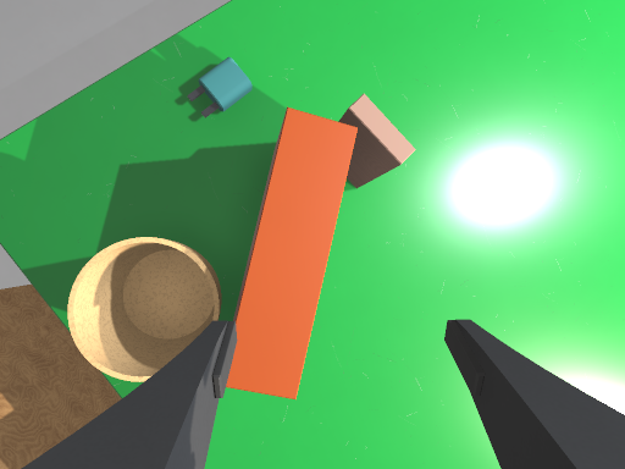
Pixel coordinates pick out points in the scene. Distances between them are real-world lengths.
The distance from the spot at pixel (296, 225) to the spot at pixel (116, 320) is 0.214m.
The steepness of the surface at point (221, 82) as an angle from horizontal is 0 deg.
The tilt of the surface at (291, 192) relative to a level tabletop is 0 deg.
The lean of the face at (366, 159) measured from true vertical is 0 deg.
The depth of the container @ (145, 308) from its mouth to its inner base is 0.107m.
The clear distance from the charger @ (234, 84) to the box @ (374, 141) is 0.096m.
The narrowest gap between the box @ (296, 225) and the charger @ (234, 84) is 0.064m.
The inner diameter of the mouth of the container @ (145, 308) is 0.106m.
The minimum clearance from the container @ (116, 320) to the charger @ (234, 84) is 0.137m.
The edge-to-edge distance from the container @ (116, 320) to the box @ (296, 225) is 0.013m.
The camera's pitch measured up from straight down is 10 deg.
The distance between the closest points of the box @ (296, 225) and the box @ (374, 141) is 0.007m.
